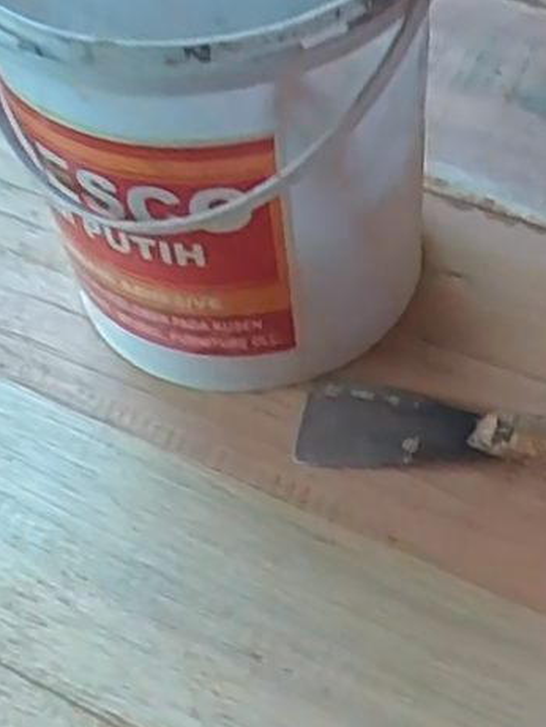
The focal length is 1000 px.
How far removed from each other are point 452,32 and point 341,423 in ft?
0.94

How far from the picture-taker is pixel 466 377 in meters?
0.46

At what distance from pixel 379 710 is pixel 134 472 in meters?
0.15

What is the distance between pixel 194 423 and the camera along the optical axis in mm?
459

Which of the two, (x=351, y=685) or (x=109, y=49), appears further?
(x=351, y=685)

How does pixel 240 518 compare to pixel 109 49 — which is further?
pixel 240 518

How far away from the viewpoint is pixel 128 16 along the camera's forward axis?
0.48 meters

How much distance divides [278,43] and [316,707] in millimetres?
240

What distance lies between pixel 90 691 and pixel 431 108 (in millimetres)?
357

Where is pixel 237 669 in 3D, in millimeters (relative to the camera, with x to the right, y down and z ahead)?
(-14, 119, 389)

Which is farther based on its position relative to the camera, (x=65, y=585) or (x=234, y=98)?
(x=65, y=585)

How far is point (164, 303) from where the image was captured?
0.42m

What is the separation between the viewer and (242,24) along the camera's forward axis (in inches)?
19.29

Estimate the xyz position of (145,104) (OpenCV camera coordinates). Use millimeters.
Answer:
(-41, -85, 329)

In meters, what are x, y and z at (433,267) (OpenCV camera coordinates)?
(0.082, -0.049, 0.502)

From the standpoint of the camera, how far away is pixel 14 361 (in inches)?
19.27

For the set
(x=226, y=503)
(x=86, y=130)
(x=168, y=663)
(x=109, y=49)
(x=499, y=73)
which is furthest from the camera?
(x=499, y=73)

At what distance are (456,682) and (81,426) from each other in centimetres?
20.2

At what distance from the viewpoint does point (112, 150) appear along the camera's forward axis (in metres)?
0.35

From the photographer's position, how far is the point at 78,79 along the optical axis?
0.32 metres

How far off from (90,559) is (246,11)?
0.880ft

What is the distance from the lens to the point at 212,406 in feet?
1.52

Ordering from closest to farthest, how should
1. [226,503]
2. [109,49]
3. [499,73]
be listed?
1. [109,49]
2. [226,503]
3. [499,73]
